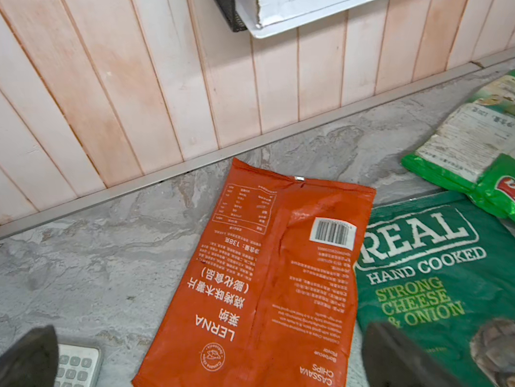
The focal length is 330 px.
- What is the two-direction offset between the gripper axis and the calculator at pixel 78,359?
1: left: 14.2 cm, then up: 25.6 cm 2: right: 14.2 cm, then down: 25.6 cm 3: left: 14.2 cm, then down: 25.6 cm 4: right: 14.2 cm, then up: 25.6 cm
- 3
- What is the two-direction offset between the gripper axis and the orange-red chip bag at pixel 242,369?
1: left: 3.2 cm, then up: 24.0 cm 2: left: 3.2 cm, then down: 24.0 cm 3: right: 3.2 cm, then up: 24.0 cm 4: right: 3.2 cm, then down: 24.0 cm
- 4
- From the fingertips, how far forward (along the gripper axis) is the dark green bag at pixel 448,279?
1: 3.9 cm 2: 38.6 cm 3: 18.0 cm 4: 8.4 cm
- 3
- To get my fingers lined up with the dark green bag at pixel 448,279, which way and how far do I move sideways?
1: right: 24.5 cm 2: left: 24.5 cm
- 1
- how far is the calculator at pixel 78,359 in front of gripper along the direction its pointing
1: 15.5 cm 2: 7.3 cm
- 1
